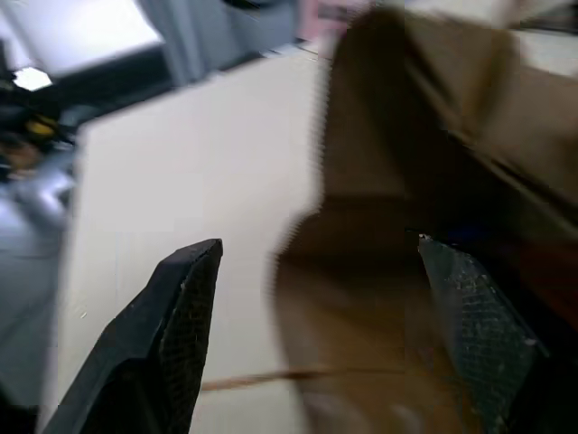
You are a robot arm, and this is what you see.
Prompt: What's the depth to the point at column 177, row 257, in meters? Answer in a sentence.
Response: Relative to the camera, the point at column 177, row 257 sits at a depth of 0.081 meters.

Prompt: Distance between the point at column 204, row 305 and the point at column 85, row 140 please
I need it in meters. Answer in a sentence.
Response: Between the point at column 204, row 305 and the point at column 85, row 140, the distance is 0.507 meters.

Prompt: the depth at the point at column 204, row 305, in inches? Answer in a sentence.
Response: The point at column 204, row 305 has a depth from the camera of 3.2 inches.

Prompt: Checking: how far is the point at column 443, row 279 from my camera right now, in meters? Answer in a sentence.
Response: Along the camera's viewing axis, the point at column 443, row 279 is 0.087 meters out.

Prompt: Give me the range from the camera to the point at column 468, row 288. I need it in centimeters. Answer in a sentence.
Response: The point at column 468, row 288 is at a depth of 7.4 centimeters.

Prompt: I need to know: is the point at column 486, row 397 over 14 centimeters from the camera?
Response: Nope.

